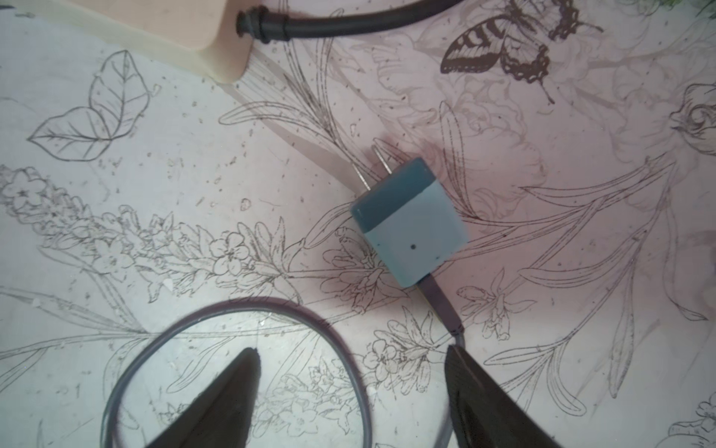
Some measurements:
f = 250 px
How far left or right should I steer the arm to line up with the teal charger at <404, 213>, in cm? Right: 2.3 cm.
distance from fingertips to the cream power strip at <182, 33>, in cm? 14.1 cm.
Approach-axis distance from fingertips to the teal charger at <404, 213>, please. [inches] 1.6 in.
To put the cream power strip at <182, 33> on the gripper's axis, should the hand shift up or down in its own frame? Up.
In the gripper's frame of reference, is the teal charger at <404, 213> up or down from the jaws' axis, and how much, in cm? Up: 3.9 cm.
